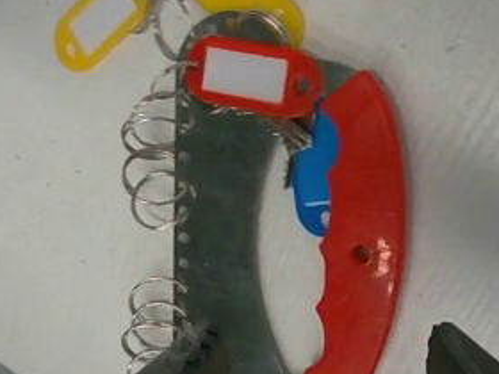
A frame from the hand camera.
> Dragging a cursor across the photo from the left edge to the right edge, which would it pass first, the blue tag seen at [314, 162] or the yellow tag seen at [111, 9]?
the yellow tag
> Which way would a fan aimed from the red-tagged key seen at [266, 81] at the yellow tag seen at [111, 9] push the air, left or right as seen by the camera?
left
